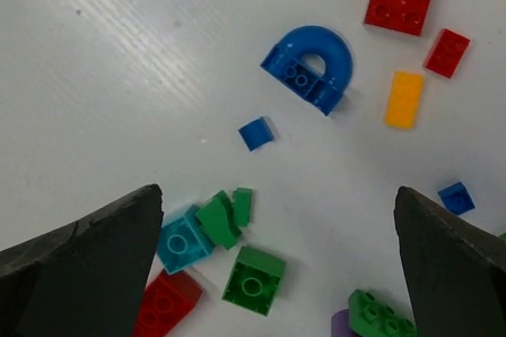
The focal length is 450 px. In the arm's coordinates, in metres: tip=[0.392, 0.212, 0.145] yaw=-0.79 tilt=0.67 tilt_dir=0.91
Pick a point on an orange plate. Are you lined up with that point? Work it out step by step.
Orange plate: at (406, 98)
Spot straight below the gripper: (306, 127)
Error right in the image ≈ 0.058 m
Error up in the image ≈ 0.020 m
Image right, in the arm's axes = (cos(yaw), sin(yaw)) = (cos(-0.79), sin(-0.79)) = (0.704, -0.710)
Image up, in the arm's axes = (-sin(yaw), cos(yaw)) = (0.710, 0.704)
Move = error right × image right + error up × image up = 0.058 × (0.704, -0.710) + 0.020 × (0.710, 0.704) = (0.055, -0.027) m
Goal = tip + move = (0.392, 0.212) + (0.055, -0.027) = (0.447, 0.185) m
Length of the move = √(0.055² + (-0.027)²) = 0.061 m
Lined up (within 0.02 m)? 0.061 ≥ 0.02, so no
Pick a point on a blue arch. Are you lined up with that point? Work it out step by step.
Blue arch: at (310, 68)
Spot straight below the gripper: (306, 127)
Error right in the image ≈ 0.003 m
Error up in the image ≈ 0.037 m
Image right, in the arm's axes = (cos(yaw), sin(yaw)) = (cos(-0.79), sin(-0.79)) = (0.704, -0.710)
Image up, in the arm's axes = (-sin(yaw), cos(yaw)) = (0.710, 0.704)
Move = error right × image right + error up × image up = 0.003 × (0.704, -0.710) + 0.037 × (0.710, 0.704) = (0.028, 0.024) m
Goal = tip + move = (0.392, 0.212) + (0.028, 0.024) = (0.420, 0.236) m
Length of the move = √(0.028² + 0.024²) = 0.037 m
Lined up (within 0.02 m)? 0.037 ≥ 0.02, so no
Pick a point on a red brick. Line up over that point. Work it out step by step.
Red brick: at (163, 311)
Spot straight below the gripper: (306, 127)
Error right in the image ≈ -0.093 m
Error up in the image ≈ -0.121 m
Image right, in the arm's axes = (cos(yaw), sin(yaw)) = (cos(-0.79), sin(-0.79)) = (0.704, -0.710)
Image up, in the arm's axes = (-sin(yaw), cos(yaw)) = (0.710, 0.704)
Move = error right × image right + error up × image up = -0.093 × (0.704, -0.710) + (-0.121) × (0.710, 0.704) = (-0.151, -0.019) m
Goal = tip + move = (0.392, 0.212) + (-0.151, -0.019) = (0.241, 0.193) m
Length of the move = √((-0.151)² + (-0.019)²) = 0.152 m
Lined up already (within 0.02 m)? 0.152 ≥ 0.02, so no
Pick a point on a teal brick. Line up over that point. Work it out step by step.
Teal brick: at (183, 243)
Spot straight below the gripper: (306, 127)
Error right in the image ≈ -0.077 m
Error up in the image ≈ -0.074 m
Image right, in the arm's axes = (cos(yaw), sin(yaw)) = (cos(-0.79), sin(-0.79)) = (0.704, -0.710)
Image up, in the arm's axes = (-sin(yaw), cos(yaw)) = (0.710, 0.704)
Move = error right × image right + error up × image up = -0.077 × (0.704, -0.710) + (-0.074) × (0.710, 0.704) = (-0.107, 0.003) m
Goal = tip + move = (0.392, 0.212) + (-0.107, 0.003) = (0.285, 0.215) m
Length of the move = √((-0.107)² + 0.003²) = 0.107 m
Lined up already (within 0.02 m)? 0.107 ≥ 0.02, so no
